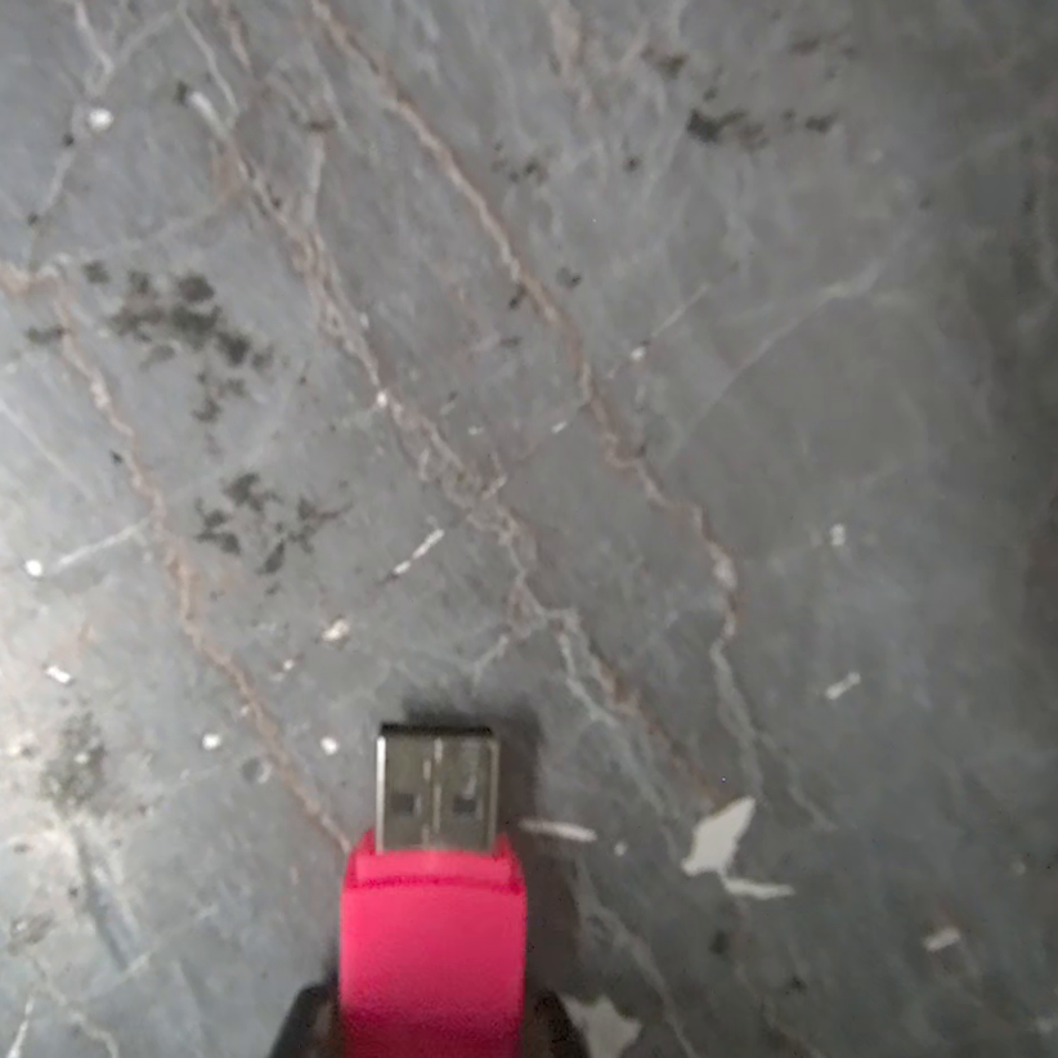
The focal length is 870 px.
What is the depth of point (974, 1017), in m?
0.10
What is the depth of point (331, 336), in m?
0.09
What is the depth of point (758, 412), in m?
0.09
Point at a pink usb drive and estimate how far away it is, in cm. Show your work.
Pixel: (434, 881)
Edge pixels: (337, 989), (522, 995)
Size in pixels = √((522 − 337)² + (995 − 989)²) = 185 px
Physical size ≈ 1.8 cm
Distance from the camera = focal length × physical size / size in pixels = 870 × 1.8 / 185 = 8.5 cm
